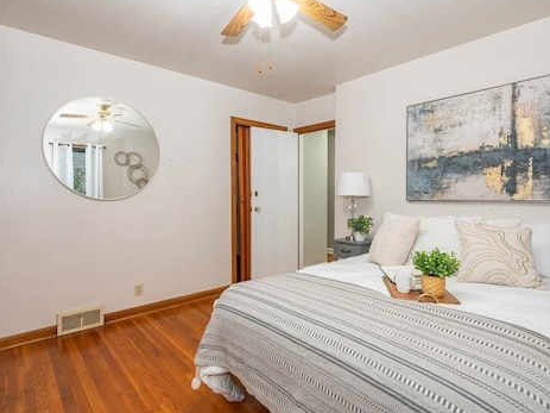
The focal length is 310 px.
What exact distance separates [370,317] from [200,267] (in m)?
2.65

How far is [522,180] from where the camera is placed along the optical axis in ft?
7.49

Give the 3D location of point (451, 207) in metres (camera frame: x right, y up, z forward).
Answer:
(1.55, -0.02, 2.68)

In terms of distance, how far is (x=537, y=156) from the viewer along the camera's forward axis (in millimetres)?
2221

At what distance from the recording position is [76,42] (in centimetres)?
275

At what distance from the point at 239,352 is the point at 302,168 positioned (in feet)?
10.6

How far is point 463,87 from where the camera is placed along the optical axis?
2.62 meters

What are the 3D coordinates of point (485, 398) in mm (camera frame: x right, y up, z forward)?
(557, -507, 785)

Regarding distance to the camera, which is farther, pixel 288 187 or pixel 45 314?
pixel 288 187

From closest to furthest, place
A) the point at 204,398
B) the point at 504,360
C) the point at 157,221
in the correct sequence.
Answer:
the point at 504,360, the point at 204,398, the point at 157,221

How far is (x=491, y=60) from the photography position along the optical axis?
2474 mm

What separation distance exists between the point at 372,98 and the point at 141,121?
2326 mm

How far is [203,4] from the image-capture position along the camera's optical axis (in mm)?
2172

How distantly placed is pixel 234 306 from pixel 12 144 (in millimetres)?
2256

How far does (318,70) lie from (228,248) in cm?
221

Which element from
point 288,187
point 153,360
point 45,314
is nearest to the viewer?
point 153,360

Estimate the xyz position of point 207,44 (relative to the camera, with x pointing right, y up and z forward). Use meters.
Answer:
(-0.56, 1.35, 2.73)

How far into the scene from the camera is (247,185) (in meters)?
3.95

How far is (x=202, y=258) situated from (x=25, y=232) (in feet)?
5.26

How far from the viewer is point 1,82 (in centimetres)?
248

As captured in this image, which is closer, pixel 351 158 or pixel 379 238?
pixel 379 238

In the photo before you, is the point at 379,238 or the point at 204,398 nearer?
the point at 204,398

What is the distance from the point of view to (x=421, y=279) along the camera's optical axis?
152 cm
